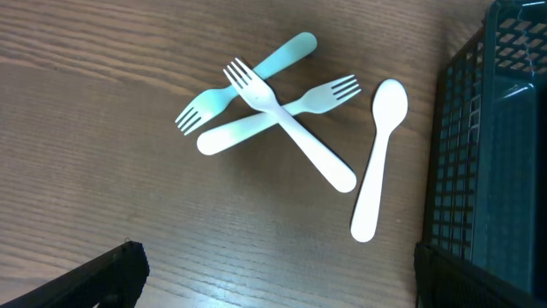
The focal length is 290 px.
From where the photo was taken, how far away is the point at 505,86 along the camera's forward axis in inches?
11.13

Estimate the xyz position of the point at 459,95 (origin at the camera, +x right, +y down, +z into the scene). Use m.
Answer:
(0.158, -0.050, 0.240)

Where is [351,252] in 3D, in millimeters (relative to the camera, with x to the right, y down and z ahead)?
(71, 90, 258)

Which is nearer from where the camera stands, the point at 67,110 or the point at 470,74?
the point at 470,74

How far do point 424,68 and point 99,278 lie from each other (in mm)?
317

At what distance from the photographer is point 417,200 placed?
26.7 centimetres

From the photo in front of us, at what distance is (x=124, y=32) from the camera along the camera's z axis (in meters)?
0.287

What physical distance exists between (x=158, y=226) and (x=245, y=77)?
0.159 meters

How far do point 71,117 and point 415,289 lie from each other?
0.355 meters

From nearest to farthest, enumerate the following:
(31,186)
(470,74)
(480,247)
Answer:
(480,247) < (470,74) < (31,186)

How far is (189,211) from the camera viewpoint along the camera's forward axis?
10.23 inches

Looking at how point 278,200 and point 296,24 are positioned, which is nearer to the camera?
point 278,200

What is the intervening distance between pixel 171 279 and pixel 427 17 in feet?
1.185

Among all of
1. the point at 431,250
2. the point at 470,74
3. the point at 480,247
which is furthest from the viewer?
the point at 470,74

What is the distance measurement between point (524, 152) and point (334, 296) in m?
0.230

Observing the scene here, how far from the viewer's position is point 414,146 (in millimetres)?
275

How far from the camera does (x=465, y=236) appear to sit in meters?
0.196

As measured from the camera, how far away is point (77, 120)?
271mm

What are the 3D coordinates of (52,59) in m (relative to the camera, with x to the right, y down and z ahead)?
(-0.216, -0.092, 0.280)

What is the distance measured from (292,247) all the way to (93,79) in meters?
0.247

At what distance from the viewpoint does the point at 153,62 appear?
0.282 meters

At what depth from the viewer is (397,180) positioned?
0.270m

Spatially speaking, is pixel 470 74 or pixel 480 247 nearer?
pixel 480 247
